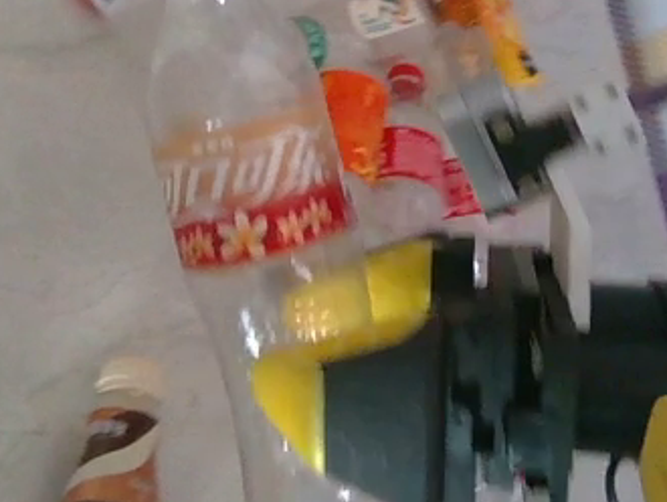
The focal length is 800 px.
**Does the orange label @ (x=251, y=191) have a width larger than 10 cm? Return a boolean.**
false

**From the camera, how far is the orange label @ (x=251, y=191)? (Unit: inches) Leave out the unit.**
10.0

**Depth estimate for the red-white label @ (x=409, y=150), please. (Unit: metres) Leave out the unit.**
0.556

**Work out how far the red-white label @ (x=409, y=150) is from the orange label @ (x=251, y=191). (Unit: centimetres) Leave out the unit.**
31.8

